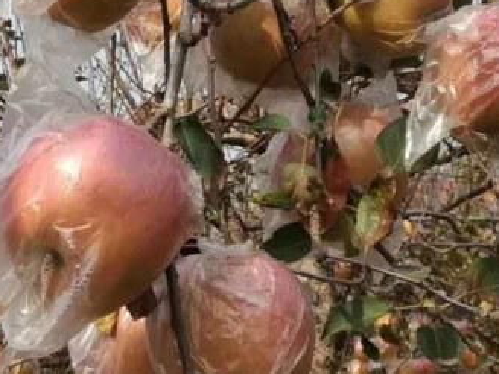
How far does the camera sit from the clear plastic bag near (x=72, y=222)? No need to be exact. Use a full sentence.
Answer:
In this image, the depth of the clear plastic bag near (x=72, y=222) is roughly 68 cm.
